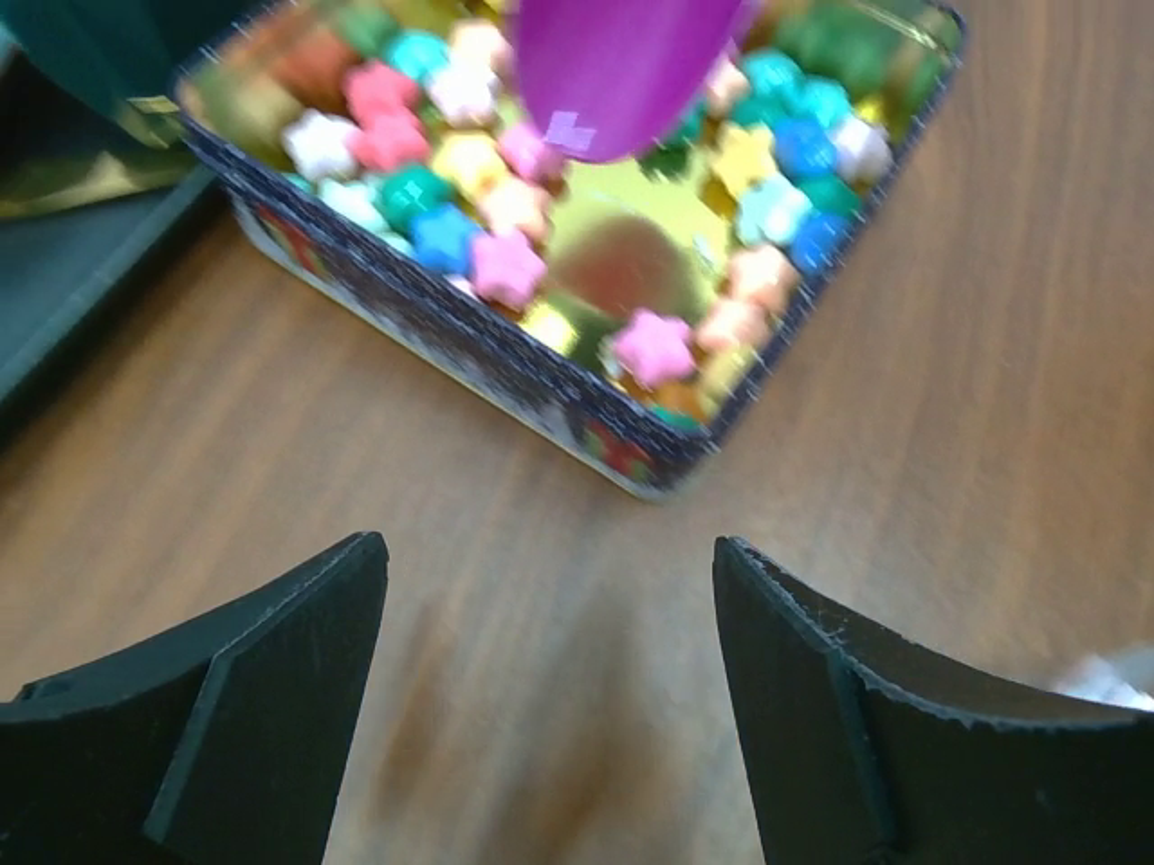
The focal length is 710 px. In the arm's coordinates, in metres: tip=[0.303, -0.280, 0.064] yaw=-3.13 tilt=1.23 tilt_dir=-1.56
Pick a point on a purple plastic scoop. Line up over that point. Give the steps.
Purple plastic scoop: pixel (610, 71)
Where the gripper would land: (554, 596)
Offset right in the picture ≈ 0.013 m
Offset up in the picture ≈ 0.120 m
Picture right, in the arm's axes = (cos(yaw), sin(yaw)) = (cos(-3.13), sin(-3.13)) = (-1.000, -0.012)
Picture up, in the arm's axes = (-sin(yaw), cos(yaw)) = (0.012, -1.000)
Move = offset right * picture right + offset up * picture up = 0.013 * (-1.000, -0.012) + 0.120 * (0.012, -1.000) = (-0.012, -0.120) m
Target = tip + move = (0.303, -0.280) + (-0.012, -0.120) = (0.291, -0.400) m
Length of the move = sqrt((-0.012)^2 + (-0.120)^2) = 0.121 m
Lined up already (within 0.02 m)? 0.121 >= 0.02, so no
